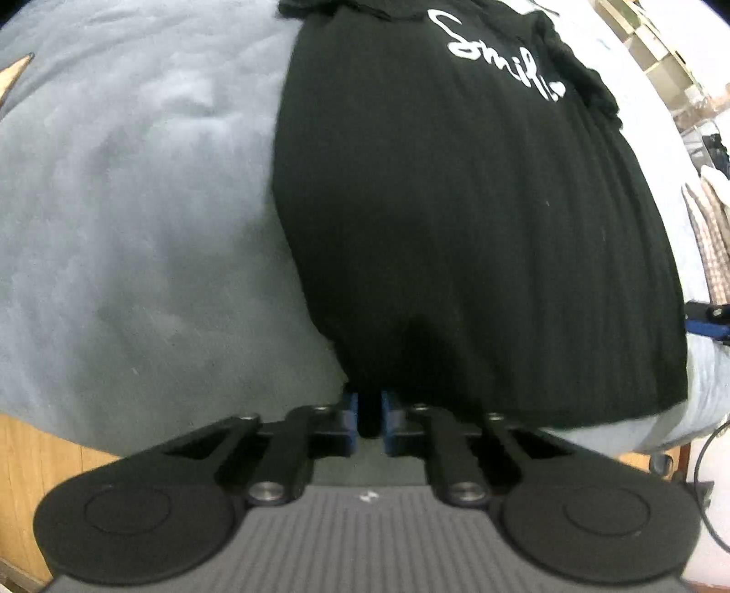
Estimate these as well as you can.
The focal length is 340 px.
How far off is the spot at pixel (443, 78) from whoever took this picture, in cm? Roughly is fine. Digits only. 22
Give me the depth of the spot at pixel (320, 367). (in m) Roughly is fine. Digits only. 0.16
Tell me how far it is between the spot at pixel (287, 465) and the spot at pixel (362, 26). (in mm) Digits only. 301
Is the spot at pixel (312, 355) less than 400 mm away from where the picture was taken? yes
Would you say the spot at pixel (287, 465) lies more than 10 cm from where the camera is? no
